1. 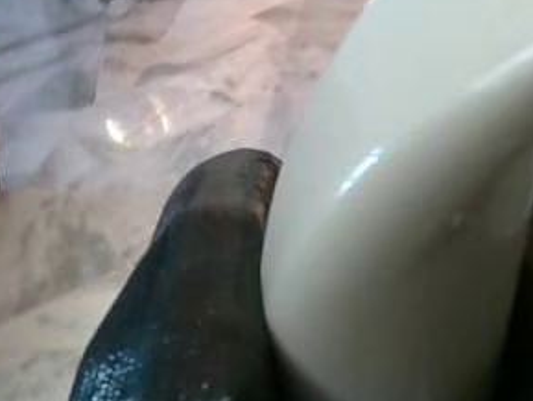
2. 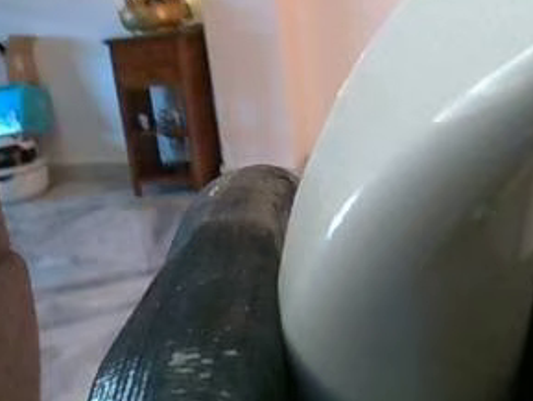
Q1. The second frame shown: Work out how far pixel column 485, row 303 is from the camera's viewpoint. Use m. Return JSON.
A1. {"answer_m": 0.056}

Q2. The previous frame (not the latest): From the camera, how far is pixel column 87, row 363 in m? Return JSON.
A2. {"answer_m": 0.060}

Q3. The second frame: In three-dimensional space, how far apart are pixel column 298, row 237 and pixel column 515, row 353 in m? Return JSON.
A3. {"answer_m": 0.020}

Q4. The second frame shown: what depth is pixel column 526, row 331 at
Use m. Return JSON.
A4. {"answer_m": 0.062}

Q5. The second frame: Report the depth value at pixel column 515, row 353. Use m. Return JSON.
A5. {"answer_m": 0.062}

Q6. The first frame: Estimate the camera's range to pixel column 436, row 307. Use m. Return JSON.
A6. {"answer_m": 0.056}

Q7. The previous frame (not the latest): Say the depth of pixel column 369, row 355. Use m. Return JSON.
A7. {"answer_m": 0.058}

